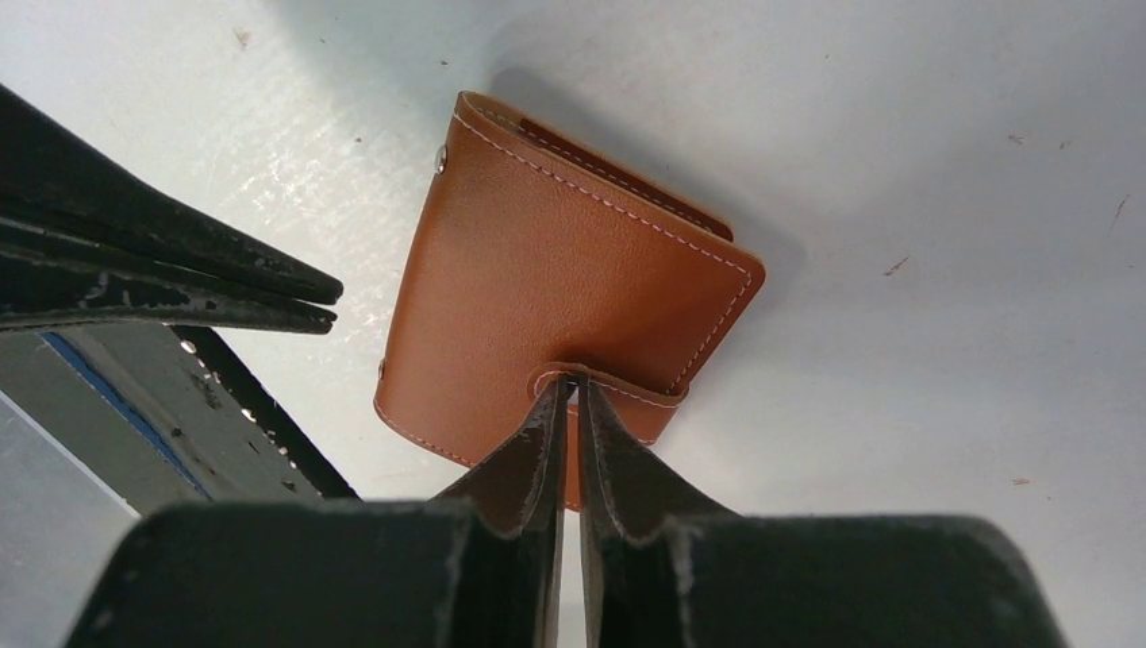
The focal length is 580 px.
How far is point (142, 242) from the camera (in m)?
0.079
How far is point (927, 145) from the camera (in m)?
0.120
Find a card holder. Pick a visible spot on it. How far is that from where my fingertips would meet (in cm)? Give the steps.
Where the fingertips would meet: at (571, 390), depth ~ 14.9 cm
Card holder: at (579, 273), depth ~ 14.0 cm
Forward = object depth - fingertip depth = 14.0 - 14.9 = -0.9 cm
Right of the fingertips ~ 0.2 cm
Down from the fingertips ~ -2.9 cm
Total distance = sqrt(forward**2 + right**2 + down**2) = sqrt((-0.9)**2 + 0.2**2 + (-2.9)**2) = 3.0 cm
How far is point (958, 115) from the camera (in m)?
0.116
